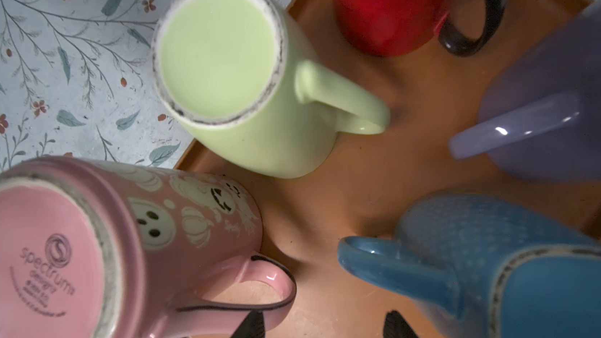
1. Suppose you stand behind the camera facing the same way. Which shoulder, right or left, is the pink mug at (109, 236) closer to?
left
2. A robot computes the horizontal offset from the green mug at (247, 89) to the pink mug at (109, 236) in image pixels, with x increasing rightward. Is that offset positive or negative?
negative
3. After turning this image 90 degrees to the right, is the purple mug at (581, 110) in the bottom or top half?
bottom
4. Starting above the blue mug at (538, 301), does the gripper need to move right in the image to reach the green mug at (247, 89)?
no
5. Hand placement for shoving the blue mug at (538, 301) toward the gripper: right or left side of it, from the camera's view?
right
6. If the photo is rotated 90 degrees clockwise, which ends up farther right: the purple mug at (581, 110) or the blue mug at (538, 301)?
the purple mug
